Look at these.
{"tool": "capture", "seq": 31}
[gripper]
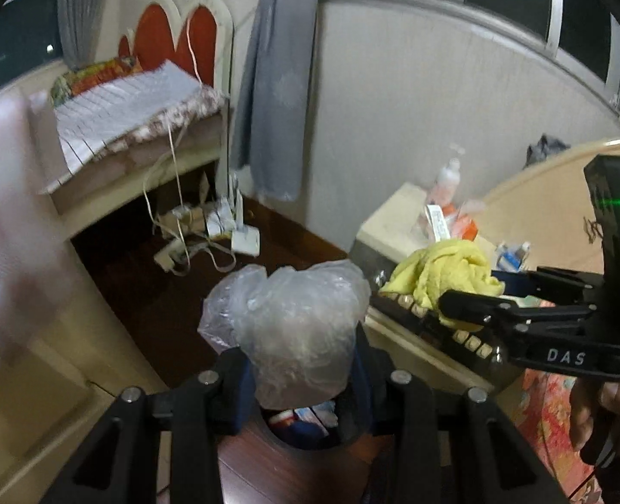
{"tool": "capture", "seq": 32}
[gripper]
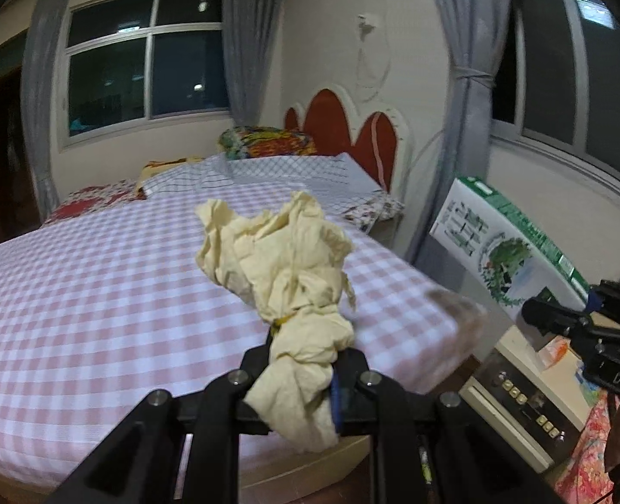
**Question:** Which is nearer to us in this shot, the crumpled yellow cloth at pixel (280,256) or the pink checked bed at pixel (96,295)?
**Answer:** The crumpled yellow cloth

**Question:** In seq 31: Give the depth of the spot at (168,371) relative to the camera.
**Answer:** 64.3 centimetres

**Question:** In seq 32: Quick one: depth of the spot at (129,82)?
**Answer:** 151.4 centimetres

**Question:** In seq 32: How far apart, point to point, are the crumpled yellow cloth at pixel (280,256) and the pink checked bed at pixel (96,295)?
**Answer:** 25.0 centimetres

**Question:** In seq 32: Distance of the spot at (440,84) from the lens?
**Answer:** 86.2 centimetres

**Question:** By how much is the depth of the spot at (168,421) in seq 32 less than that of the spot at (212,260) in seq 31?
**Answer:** 92.4 centimetres

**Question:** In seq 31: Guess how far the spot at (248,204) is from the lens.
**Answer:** 119.7 centimetres

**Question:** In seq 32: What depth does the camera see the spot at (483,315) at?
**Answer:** 24.1 centimetres

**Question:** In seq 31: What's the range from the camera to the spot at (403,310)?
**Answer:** 49.5 centimetres

